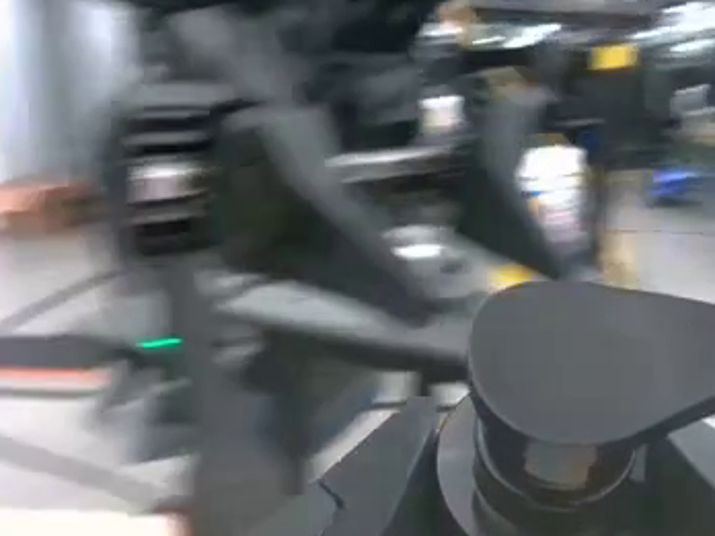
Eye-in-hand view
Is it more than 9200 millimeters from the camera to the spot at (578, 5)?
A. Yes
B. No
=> B
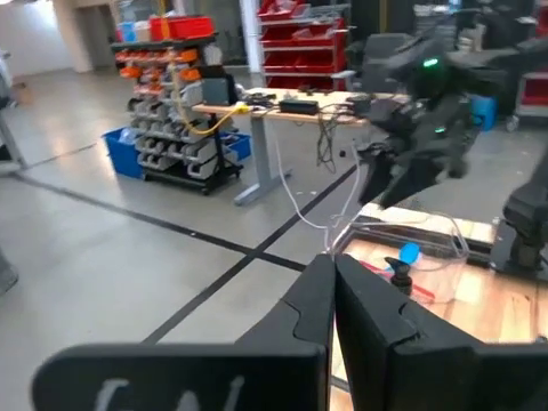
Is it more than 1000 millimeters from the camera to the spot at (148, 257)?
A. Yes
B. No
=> A
